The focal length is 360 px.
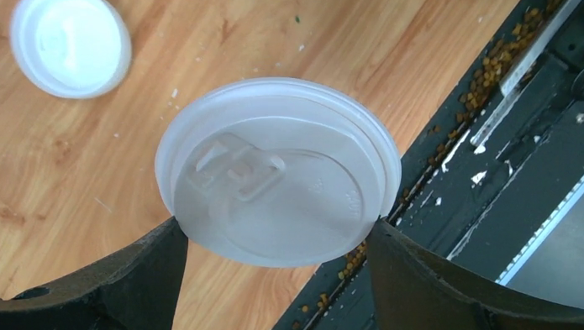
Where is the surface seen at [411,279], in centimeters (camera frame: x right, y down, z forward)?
(3.2, 3.1, 9.8)

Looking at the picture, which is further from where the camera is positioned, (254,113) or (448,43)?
(448,43)

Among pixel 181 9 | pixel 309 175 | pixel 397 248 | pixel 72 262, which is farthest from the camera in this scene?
pixel 72 262

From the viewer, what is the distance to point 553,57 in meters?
0.34

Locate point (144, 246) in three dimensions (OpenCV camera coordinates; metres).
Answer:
(-0.043, 0.024, 0.103)

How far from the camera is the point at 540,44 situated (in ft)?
1.13

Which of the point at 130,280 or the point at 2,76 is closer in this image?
the point at 130,280

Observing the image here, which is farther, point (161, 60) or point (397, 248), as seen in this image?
point (161, 60)

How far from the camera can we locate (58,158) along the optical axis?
1.140 ft

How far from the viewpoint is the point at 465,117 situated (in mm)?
367

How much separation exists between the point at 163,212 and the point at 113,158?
7.2 cm

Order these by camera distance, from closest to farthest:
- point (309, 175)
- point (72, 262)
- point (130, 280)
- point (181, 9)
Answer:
point (130, 280)
point (309, 175)
point (181, 9)
point (72, 262)

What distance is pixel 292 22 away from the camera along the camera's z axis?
33.8 cm

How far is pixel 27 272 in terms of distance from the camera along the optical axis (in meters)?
0.36

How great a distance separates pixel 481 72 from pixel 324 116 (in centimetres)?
30.9

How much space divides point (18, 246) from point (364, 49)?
1.295ft

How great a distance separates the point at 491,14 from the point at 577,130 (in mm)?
136

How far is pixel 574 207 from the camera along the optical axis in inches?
14.03

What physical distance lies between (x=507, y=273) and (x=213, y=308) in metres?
0.30

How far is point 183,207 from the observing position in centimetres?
13.1

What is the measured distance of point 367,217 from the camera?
13.7 cm

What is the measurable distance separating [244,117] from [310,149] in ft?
0.08

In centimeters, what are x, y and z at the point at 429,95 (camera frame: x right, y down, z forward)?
(12.8, -6.5, 34.6)
